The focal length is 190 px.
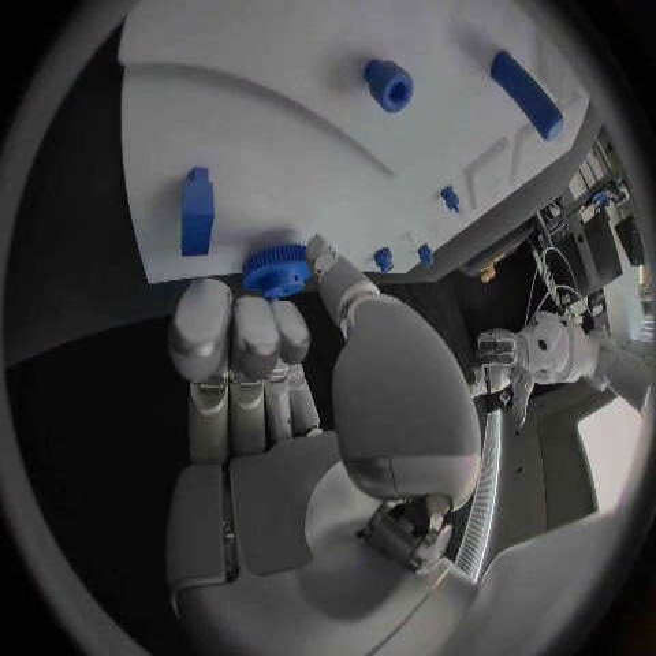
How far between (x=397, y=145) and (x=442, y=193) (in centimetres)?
9.9

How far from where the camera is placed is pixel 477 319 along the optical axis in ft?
6.771

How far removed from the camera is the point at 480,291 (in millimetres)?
1974

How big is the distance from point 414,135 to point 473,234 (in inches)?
14.22

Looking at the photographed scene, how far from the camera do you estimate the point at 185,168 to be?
2.22 inches

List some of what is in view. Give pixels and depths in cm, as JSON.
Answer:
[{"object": "gear", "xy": [278, 268], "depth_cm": 13.3}, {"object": "upright blue block", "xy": [198, 212], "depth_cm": 5.4}]

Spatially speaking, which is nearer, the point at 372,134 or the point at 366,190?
the point at 372,134

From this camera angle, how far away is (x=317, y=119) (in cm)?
6.3

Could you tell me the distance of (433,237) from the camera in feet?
0.760

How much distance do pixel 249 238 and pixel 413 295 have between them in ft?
4.810

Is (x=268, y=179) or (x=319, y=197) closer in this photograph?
(x=268, y=179)

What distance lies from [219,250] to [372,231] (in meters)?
0.134

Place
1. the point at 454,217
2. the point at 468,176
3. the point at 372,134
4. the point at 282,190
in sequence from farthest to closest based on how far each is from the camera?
the point at 454,217
the point at 468,176
the point at 282,190
the point at 372,134

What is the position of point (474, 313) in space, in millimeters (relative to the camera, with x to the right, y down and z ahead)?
(2144, -154, 2087)

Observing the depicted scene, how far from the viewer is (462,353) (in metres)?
1.824

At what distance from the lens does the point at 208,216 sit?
0.057m

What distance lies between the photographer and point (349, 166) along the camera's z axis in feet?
0.301

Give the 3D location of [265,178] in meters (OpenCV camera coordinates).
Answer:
(-0.029, -0.062, 0.081)
